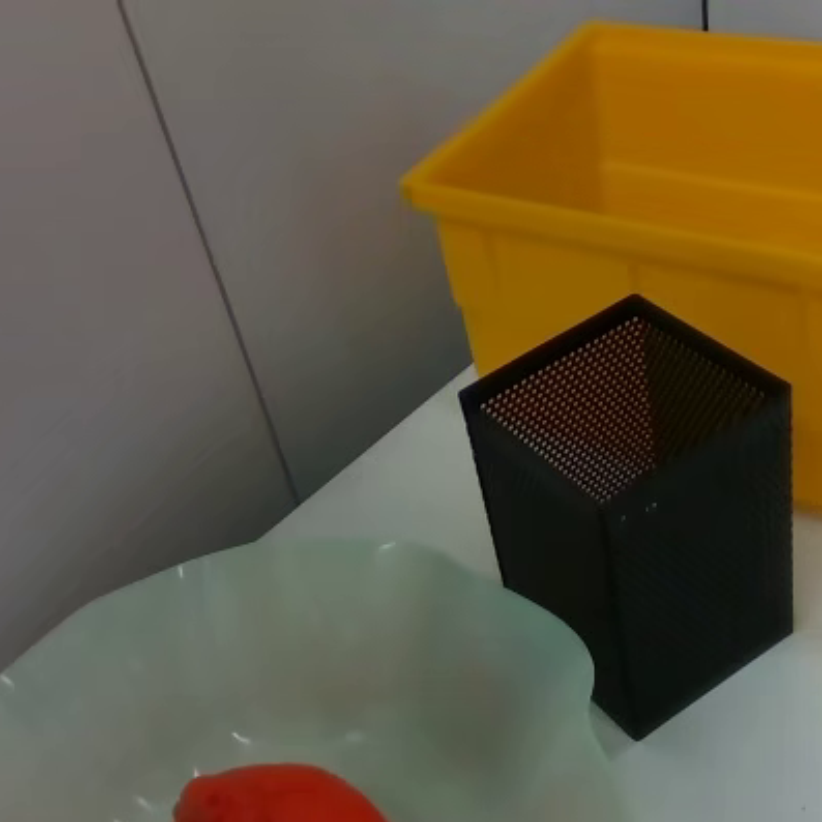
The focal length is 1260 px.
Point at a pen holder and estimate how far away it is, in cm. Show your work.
Pixel: (632, 444)
Edges: (547, 342), (762, 651)
Size in the image = √((762 − 547)² + (651 − 342)²) = 376 px
Physical size ≈ 12.7 cm
Distance from the camera = focal length × physical size / size in the image = 1260 × 12.7 / 376 = 42.6 cm
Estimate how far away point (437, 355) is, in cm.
65.1
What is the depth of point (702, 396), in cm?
40.2
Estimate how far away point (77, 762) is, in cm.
40.8
